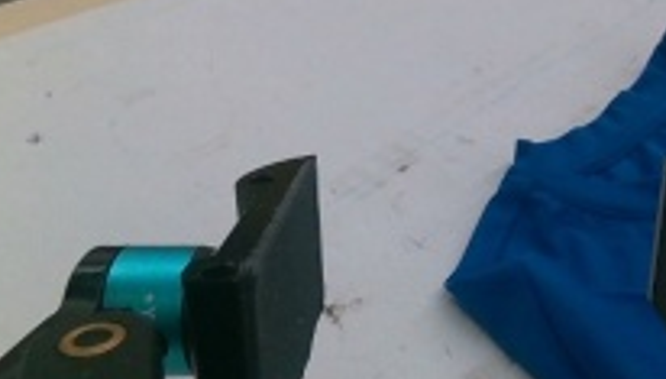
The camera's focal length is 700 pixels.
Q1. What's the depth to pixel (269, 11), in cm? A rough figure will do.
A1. 38 cm.

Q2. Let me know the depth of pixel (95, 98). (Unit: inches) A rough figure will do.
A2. Close to 13 in.

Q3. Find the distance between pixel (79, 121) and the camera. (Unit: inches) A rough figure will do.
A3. 12 in.

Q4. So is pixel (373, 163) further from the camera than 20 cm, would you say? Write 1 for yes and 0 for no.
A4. 1

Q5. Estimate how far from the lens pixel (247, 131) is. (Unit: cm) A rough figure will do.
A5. The depth is 30 cm.

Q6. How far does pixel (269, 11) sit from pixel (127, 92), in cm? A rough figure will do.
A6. They're about 10 cm apart.

